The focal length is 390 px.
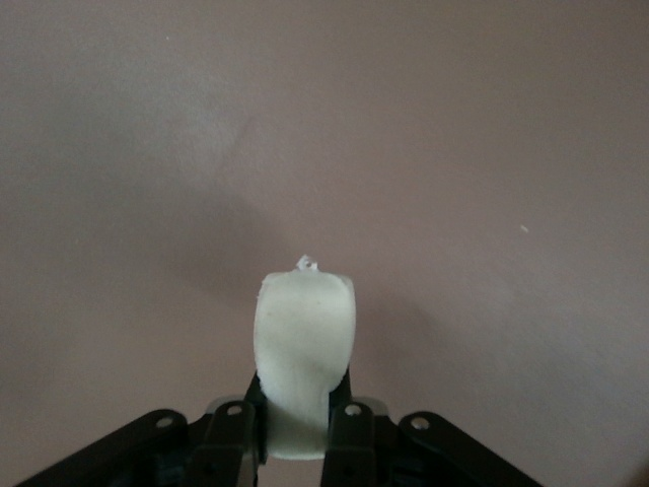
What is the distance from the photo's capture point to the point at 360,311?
0.851 ft

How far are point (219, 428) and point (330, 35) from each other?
0.236 meters

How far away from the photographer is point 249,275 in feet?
0.857

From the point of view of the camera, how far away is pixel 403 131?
0.823ft

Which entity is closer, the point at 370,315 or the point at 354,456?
the point at 354,456

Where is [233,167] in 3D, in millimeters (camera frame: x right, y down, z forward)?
(-61, -52, 257)

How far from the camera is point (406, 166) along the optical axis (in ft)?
0.828

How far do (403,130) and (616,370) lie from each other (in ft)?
0.687

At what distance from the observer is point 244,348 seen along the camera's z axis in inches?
10.41

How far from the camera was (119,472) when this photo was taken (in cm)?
9.2

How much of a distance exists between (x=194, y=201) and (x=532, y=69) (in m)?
0.233

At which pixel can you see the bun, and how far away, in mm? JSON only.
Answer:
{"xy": [304, 355], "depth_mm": 131}

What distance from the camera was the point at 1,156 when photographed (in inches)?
10.38

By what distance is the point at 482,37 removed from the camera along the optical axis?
0.245 metres

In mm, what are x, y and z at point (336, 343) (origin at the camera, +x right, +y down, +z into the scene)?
(3, 32, 132)

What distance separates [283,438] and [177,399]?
0.564 feet

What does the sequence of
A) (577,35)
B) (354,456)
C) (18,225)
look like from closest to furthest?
(354,456) < (577,35) < (18,225)

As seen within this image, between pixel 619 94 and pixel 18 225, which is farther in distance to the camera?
pixel 18 225
